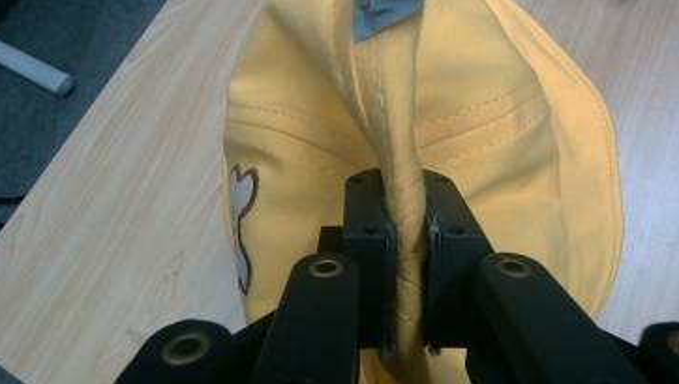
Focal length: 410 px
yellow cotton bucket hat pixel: (486, 145)
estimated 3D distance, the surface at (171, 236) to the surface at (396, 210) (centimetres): 35.5
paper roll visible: No.
